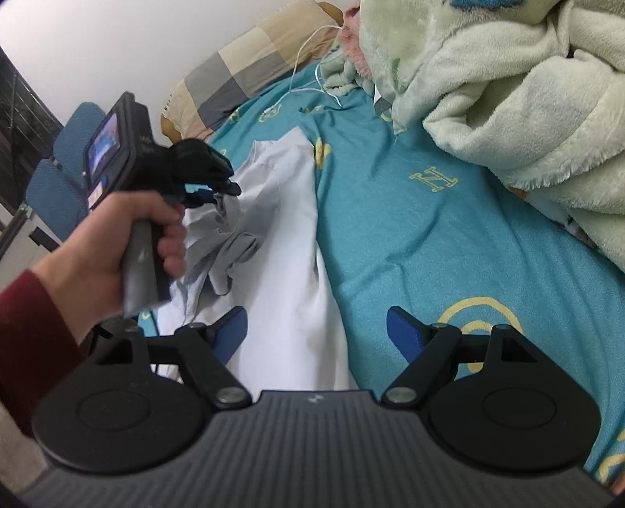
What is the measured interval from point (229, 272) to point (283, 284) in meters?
0.09

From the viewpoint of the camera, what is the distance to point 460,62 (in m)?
0.16

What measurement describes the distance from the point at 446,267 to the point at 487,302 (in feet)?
0.16

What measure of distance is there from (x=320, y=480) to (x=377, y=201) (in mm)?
307

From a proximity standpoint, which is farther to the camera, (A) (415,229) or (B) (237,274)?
(B) (237,274)

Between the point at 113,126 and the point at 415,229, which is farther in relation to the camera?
the point at 415,229

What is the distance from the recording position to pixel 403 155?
37.5cm

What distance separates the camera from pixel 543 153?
0.13m

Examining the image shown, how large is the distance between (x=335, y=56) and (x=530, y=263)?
0.59 m

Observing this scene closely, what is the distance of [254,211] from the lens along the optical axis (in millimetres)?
353

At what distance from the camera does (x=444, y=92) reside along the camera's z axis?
19.0 centimetres

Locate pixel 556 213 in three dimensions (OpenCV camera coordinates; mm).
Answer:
(203, -24, 185)

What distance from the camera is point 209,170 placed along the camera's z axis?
256 millimetres

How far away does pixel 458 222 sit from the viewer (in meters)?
0.26

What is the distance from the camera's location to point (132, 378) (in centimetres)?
5.4

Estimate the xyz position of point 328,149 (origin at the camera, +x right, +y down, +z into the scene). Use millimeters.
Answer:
(17, -143, 434)

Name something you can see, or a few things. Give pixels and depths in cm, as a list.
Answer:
- shirt (288, 274): 27.1 cm
- sheet (430, 242): 25.7 cm

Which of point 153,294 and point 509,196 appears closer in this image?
point 153,294
